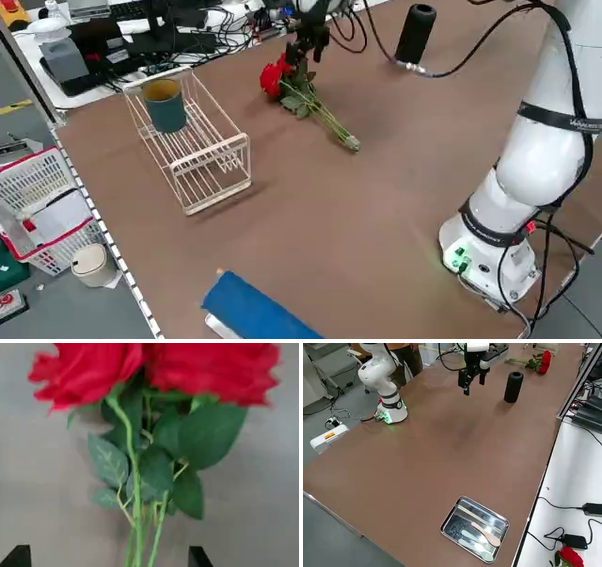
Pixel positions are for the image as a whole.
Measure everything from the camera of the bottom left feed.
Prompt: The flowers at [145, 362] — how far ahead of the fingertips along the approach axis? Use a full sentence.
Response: To be level with the flowers at [145, 362], the gripper must still advance 5.4 cm.

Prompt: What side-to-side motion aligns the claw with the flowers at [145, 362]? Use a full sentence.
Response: Measured sideways from the fingers, the position of the flowers at [145, 362] is 2.2 cm to the right.

